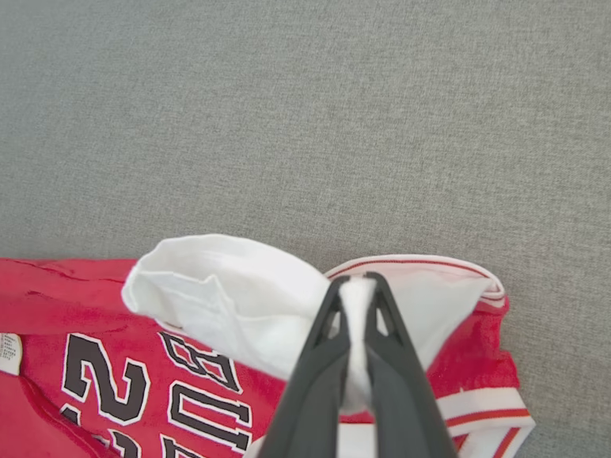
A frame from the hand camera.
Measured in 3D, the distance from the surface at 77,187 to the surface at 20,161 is 3.5 in.
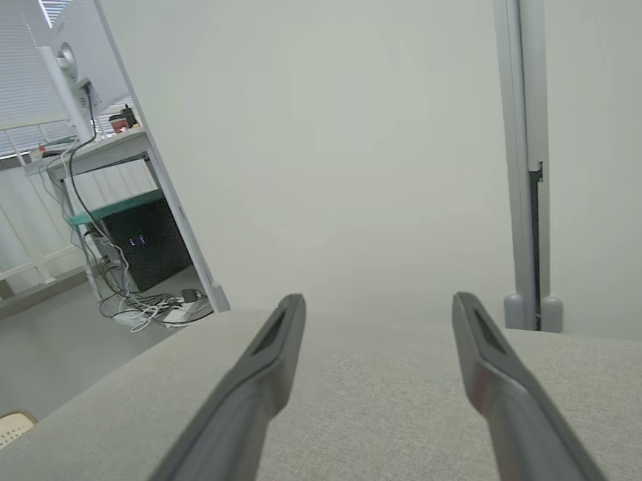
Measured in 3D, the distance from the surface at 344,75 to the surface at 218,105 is 14.1 in.
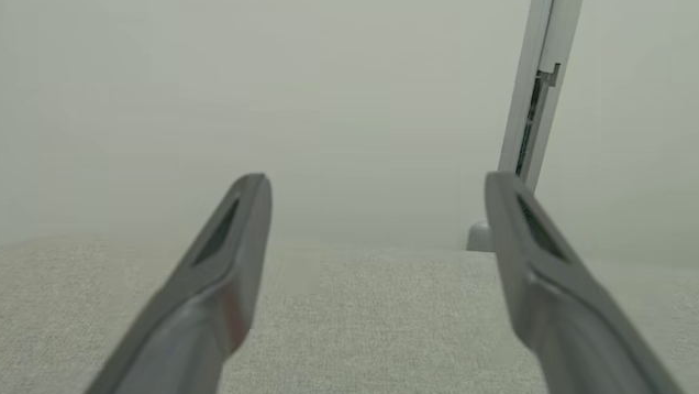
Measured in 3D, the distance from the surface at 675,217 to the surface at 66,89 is 36.8 in.
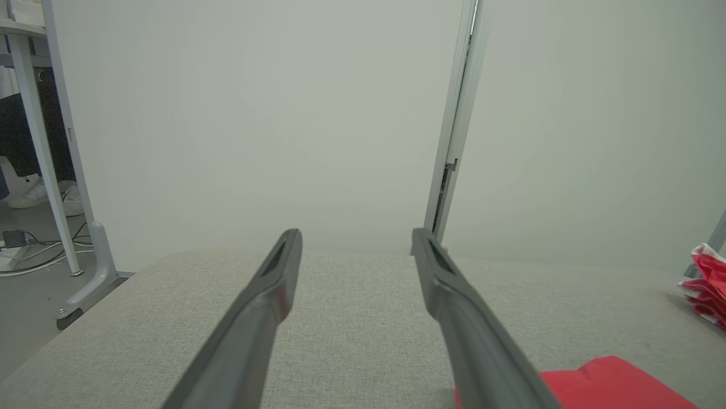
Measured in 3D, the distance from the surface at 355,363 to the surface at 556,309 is 11.3 in.
